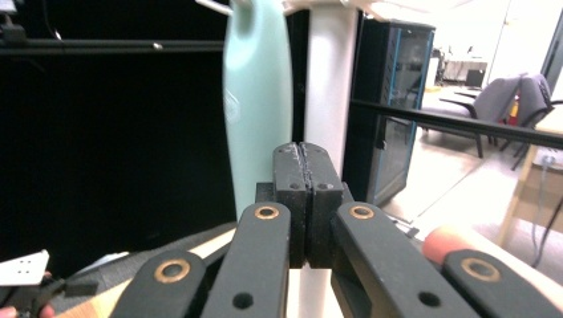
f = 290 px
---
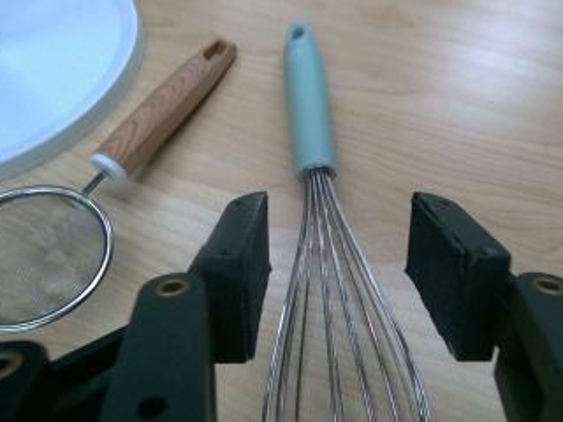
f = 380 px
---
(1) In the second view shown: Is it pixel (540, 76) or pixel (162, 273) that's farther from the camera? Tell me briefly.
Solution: Pixel (540, 76).
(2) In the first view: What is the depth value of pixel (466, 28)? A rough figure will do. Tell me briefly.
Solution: Estimated at 14 ft.
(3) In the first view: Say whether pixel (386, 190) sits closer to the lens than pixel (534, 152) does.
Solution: no
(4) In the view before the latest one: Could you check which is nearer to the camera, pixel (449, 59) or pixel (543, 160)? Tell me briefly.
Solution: Pixel (543, 160), it seems.
